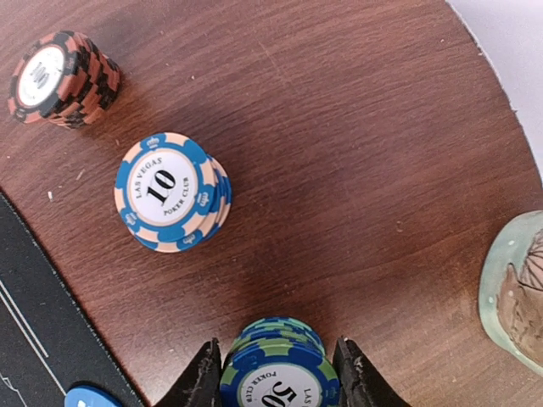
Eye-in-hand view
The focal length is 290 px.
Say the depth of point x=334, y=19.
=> Approx. 0.121 m
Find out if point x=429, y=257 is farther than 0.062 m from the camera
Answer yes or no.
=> Yes
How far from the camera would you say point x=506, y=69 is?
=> Approx. 0.123 m
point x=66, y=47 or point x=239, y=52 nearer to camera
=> Point x=66, y=47
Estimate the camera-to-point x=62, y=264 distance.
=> Approx. 0.115 m
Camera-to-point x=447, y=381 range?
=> Approx. 0.110 m
